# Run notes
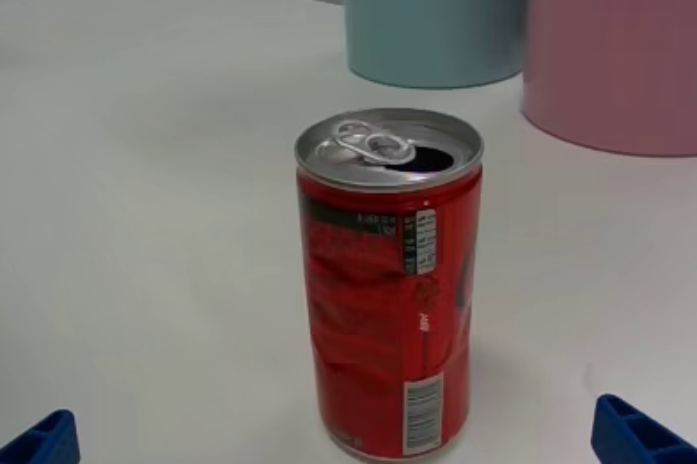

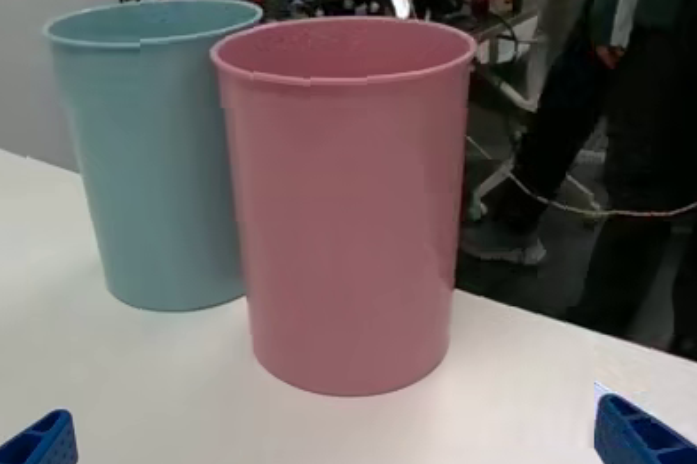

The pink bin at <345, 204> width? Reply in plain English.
roughly 14 centimeters
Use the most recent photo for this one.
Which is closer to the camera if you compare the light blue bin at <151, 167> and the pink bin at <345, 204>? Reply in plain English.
I'd say the pink bin.
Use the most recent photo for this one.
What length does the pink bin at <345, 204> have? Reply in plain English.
Roughly 26 centimeters.
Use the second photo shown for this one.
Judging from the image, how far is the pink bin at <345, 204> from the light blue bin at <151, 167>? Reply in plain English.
Around 18 centimeters.
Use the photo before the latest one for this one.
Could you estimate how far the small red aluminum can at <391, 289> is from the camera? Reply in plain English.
19 centimeters or so.
